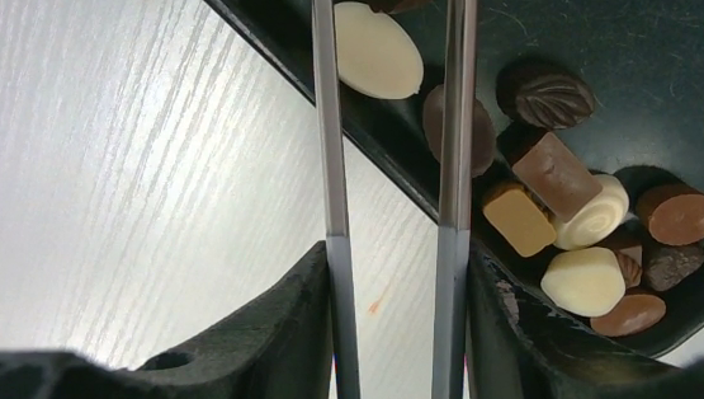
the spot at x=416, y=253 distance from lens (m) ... 0.235
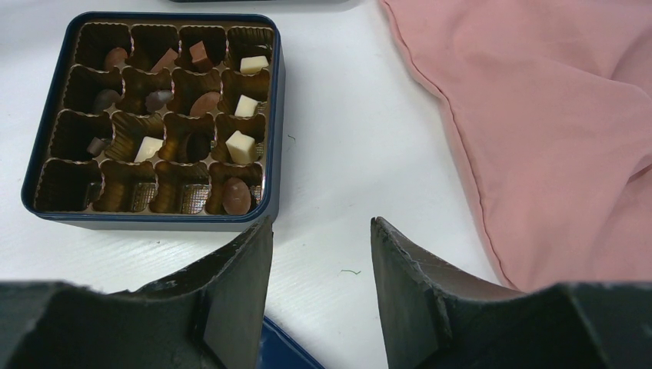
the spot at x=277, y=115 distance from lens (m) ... 0.275
